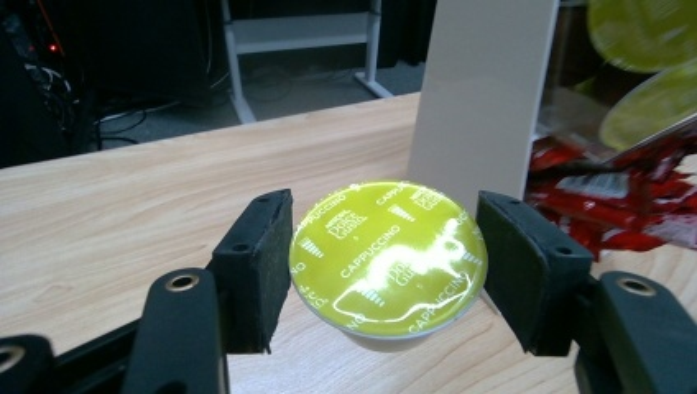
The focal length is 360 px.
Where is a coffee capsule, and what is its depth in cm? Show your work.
Pixel: (390, 256)
Edges: (288, 260), (487, 260)
Span in pixels = 487 - 288 = 199 px
Real span ~ 4.8 cm
Distance from the camera = focal length * real span / span in pixels = 360 * 4.8 / 199 = 8.7 cm
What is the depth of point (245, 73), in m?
1.939
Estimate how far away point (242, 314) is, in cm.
7.2
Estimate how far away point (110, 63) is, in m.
1.420
